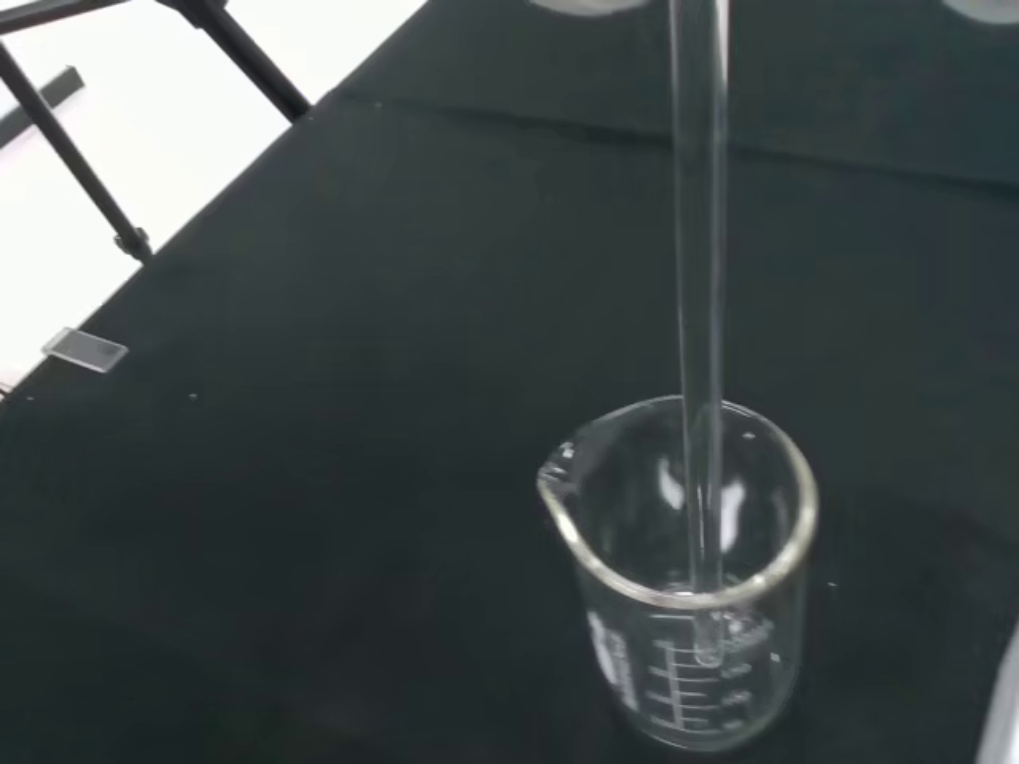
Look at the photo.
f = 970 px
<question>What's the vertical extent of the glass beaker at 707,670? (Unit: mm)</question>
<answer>96 mm</answer>
